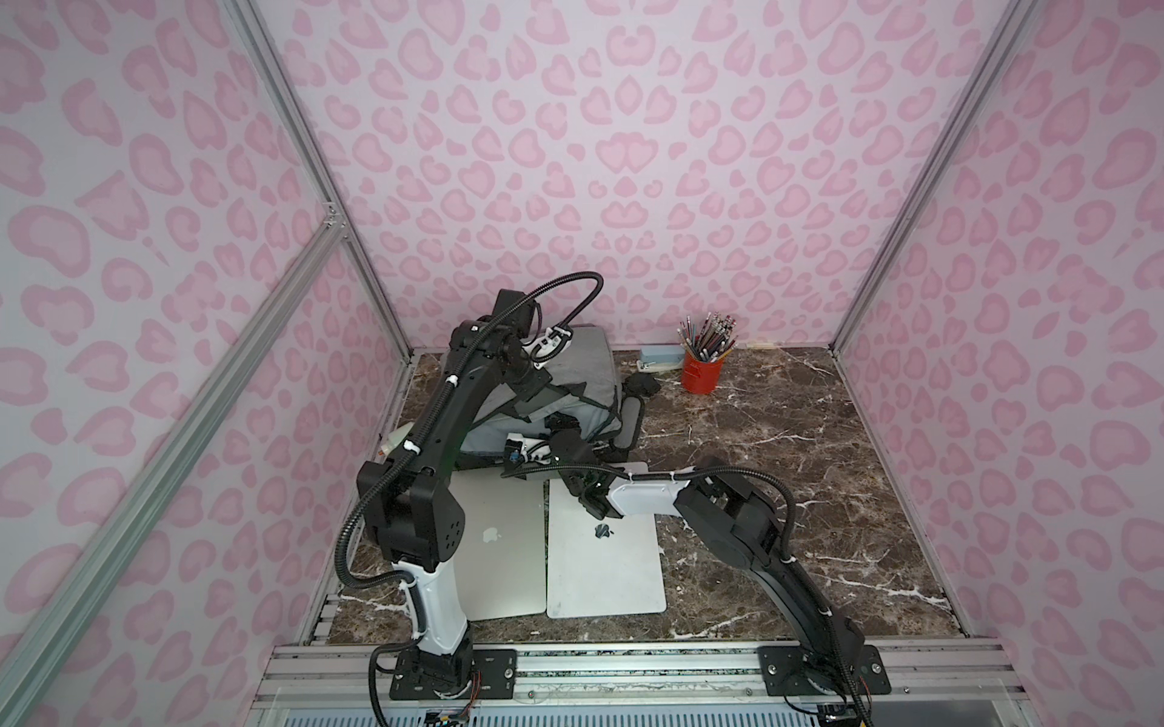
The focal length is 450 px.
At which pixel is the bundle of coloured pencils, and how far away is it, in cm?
(716, 337), 104.2 cm
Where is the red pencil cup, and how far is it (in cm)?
(697, 375), 108.3 cm
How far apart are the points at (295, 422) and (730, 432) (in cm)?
90.4
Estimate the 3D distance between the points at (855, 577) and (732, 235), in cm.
74.5
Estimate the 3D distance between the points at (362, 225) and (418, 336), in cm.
33.2
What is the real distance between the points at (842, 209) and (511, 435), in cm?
84.9
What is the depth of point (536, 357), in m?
0.743
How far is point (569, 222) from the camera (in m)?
0.997
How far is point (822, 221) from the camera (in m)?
0.994
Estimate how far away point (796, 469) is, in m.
0.997
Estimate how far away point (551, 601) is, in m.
0.816
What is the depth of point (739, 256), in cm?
106.6
